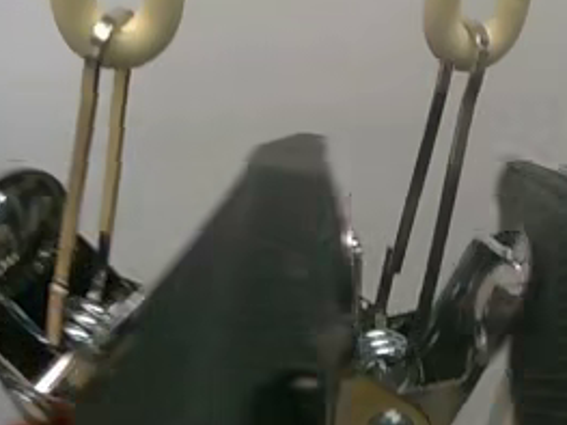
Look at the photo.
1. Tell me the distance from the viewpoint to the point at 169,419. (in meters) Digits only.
0.064
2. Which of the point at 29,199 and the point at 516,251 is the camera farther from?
point at 29,199
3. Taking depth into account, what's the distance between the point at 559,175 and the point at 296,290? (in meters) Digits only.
0.039
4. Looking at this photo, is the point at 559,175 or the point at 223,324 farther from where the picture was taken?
point at 559,175
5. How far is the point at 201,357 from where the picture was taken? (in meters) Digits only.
0.068
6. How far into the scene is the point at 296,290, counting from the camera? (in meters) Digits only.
0.072
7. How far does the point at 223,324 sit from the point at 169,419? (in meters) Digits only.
0.009
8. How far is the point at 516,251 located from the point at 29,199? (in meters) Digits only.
0.061
